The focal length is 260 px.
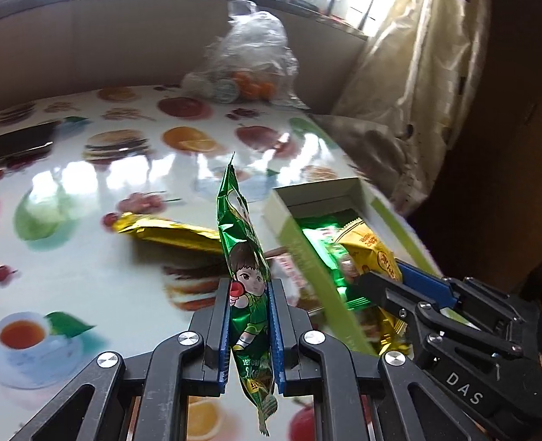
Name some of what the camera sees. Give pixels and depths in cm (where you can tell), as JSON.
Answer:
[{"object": "curtain", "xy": [421, 61], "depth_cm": 51.1}, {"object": "black phone", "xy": [13, 147]}, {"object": "green Milo biscuit packet", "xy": [245, 233], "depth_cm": 11.3}]

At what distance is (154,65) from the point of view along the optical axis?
1.446 feet

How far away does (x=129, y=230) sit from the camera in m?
0.21

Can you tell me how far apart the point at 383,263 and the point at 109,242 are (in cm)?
22.6

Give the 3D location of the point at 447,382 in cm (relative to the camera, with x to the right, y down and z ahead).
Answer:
(7.1, 6.3, 7.2)

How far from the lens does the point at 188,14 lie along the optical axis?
0.40 meters

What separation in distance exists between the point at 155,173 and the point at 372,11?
788 mm

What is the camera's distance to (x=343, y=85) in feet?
2.33

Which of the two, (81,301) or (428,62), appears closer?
(81,301)

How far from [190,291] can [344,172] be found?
0.30 metres

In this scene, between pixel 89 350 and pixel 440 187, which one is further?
pixel 440 187

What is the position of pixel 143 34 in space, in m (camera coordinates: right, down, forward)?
(-0.242, -0.371, 0.383)

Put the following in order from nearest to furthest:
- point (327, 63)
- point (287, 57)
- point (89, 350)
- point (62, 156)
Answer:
point (89, 350) < point (62, 156) < point (287, 57) < point (327, 63)

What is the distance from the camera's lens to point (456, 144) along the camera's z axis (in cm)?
65.9

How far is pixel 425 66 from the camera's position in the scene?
1.697ft

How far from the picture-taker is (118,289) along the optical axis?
0.19 meters

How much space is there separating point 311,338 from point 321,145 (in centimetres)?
41.2

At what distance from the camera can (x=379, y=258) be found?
0.15 m
